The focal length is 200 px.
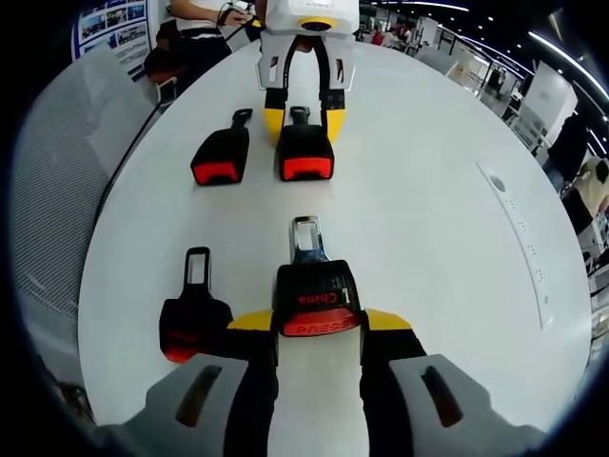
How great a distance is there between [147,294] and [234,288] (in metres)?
0.09

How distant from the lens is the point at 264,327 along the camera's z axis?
0.09 meters

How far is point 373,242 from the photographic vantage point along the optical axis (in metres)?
0.17

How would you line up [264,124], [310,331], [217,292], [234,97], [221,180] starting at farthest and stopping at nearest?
[234,97], [264,124], [221,180], [217,292], [310,331]

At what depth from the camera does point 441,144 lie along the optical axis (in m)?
0.26

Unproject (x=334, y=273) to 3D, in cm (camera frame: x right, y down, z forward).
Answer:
(1.4, 2.9, 12.8)

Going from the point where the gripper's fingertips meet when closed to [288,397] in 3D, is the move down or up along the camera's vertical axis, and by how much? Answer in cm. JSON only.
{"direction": "down", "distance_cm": 5.0}

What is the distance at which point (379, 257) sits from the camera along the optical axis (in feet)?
0.52

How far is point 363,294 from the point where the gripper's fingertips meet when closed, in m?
0.04

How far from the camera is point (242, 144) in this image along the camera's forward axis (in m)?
0.19

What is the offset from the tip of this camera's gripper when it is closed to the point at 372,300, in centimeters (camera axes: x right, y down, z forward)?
(4.0, -0.8, 1.4)

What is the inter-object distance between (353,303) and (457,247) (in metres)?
0.14

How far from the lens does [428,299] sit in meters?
0.14

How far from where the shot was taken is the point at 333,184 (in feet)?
0.65

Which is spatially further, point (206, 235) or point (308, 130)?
point (308, 130)

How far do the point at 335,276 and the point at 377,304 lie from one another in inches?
1.73

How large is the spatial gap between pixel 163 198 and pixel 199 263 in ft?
0.32

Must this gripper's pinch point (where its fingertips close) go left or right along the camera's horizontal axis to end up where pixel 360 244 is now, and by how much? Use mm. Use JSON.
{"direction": "right", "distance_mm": 35}

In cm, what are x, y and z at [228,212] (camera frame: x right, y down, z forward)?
(-7.5, -1.4, 17.0)

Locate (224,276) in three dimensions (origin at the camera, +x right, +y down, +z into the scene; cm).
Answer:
(-6.7, 3.7, 14.0)

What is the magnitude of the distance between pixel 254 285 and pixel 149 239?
0.12 m

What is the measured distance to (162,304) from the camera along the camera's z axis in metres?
0.12

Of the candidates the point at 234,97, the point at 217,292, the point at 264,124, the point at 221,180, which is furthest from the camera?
the point at 234,97

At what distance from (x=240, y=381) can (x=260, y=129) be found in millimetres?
273

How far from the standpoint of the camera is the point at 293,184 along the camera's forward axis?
0.19 m

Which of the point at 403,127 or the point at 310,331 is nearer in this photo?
the point at 310,331

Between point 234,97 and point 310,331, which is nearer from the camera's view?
point 310,331
